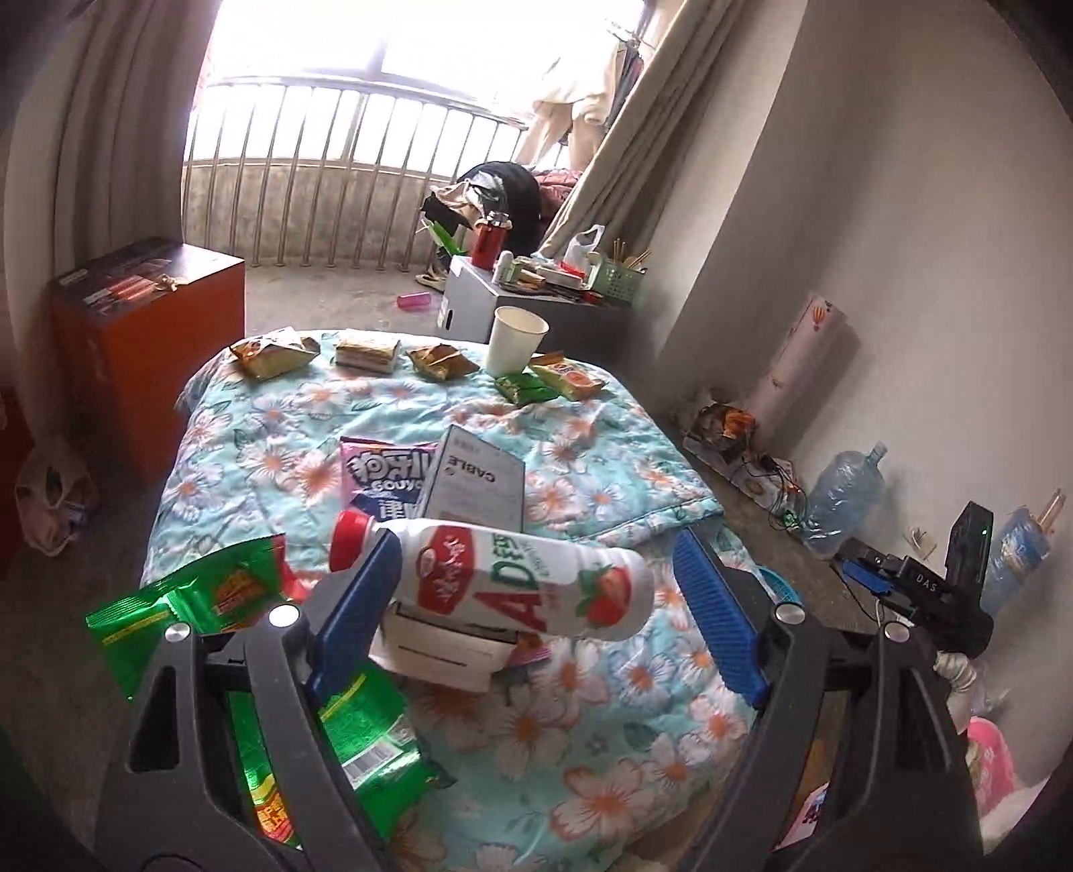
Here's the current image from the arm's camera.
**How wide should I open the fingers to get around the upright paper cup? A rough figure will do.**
Around 6 centimeters, I'd say.

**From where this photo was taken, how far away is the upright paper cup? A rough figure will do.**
Roughly 51 centimeters.

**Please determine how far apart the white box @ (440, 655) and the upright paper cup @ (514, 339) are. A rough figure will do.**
About 38 centimeters, straight-line.

